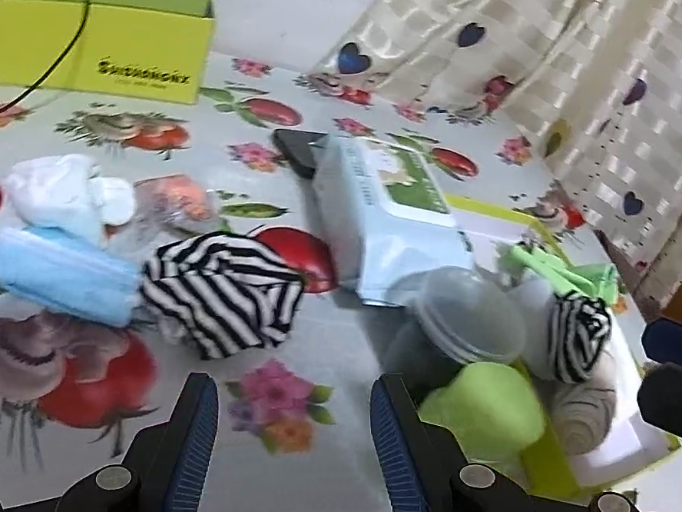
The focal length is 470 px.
[request] What is the distance between the camera and the black-and-white striped cloth seen at [226, 287]?
[reply] 24.6 cm.
[request] What is the distance between the camera and the lime-green box?
[reply] 40.6 cm.
[request] What is the distance between the camera and the blue cloth seen at [55, 269]?
[reply] 22.5 cm.
